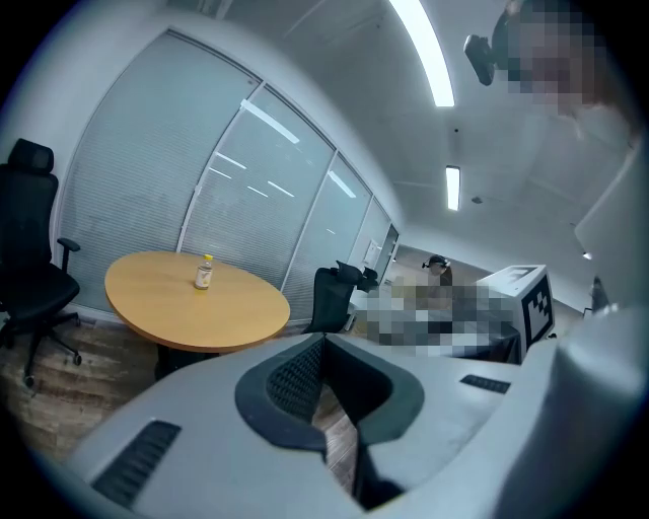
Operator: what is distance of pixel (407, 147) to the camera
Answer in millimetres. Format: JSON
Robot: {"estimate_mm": 2047}
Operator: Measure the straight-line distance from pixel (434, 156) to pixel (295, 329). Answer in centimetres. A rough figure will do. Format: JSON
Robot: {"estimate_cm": 350}
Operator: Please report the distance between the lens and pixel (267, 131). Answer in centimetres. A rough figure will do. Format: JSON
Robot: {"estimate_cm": 106}
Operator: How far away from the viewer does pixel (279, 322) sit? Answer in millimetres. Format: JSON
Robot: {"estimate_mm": 667}
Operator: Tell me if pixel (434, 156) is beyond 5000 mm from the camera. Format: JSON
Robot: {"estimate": false}
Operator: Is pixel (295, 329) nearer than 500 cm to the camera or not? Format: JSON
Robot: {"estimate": true}
